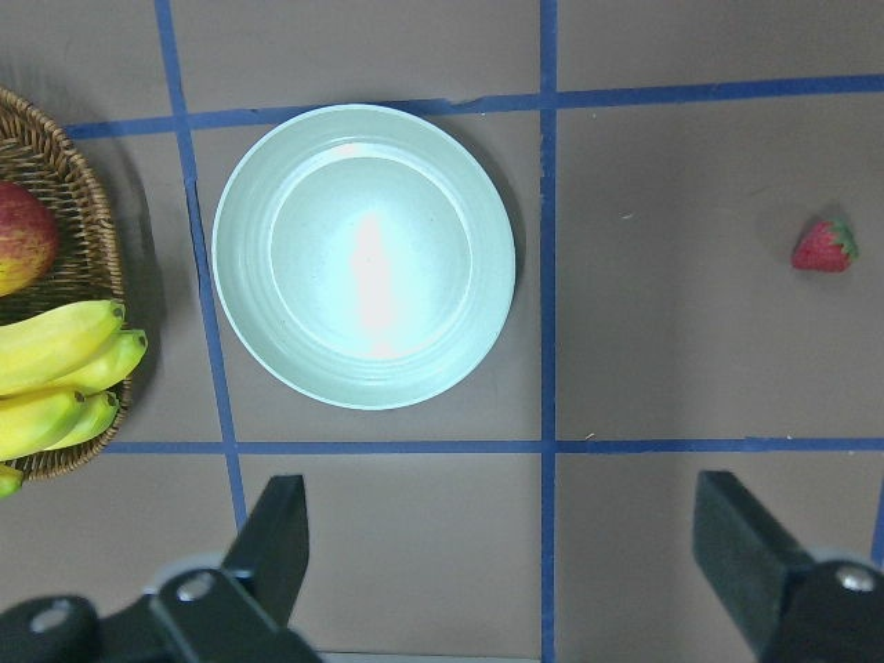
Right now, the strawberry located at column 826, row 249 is 0.325 m from the gripper tips.
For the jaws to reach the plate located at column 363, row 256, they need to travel 0.077 m left, 0.030 m up and 0.283 m forward.
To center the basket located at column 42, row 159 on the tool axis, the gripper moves 0.291 m left and 0.094 m up.
